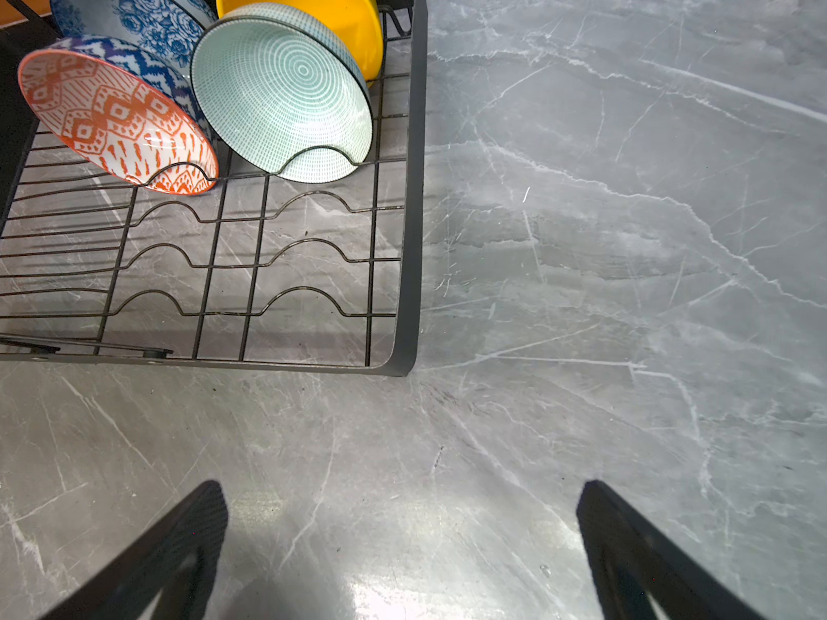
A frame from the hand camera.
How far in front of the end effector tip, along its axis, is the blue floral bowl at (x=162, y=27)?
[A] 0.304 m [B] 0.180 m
[A] 0.304 m
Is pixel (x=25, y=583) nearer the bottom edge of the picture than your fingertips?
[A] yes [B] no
[A] yes
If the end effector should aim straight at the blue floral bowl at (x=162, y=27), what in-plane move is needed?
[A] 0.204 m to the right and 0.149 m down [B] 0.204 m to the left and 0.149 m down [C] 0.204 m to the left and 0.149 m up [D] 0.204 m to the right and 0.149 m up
[C] 0.204 m to the left and 0.149 m up
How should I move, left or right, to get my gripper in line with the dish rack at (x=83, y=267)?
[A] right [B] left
[B] left
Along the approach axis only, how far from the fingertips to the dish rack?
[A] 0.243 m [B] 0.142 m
[A] 0.243 m
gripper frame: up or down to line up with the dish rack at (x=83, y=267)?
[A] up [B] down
[B] down
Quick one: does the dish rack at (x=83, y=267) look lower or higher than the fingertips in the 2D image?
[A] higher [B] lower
[A] higher
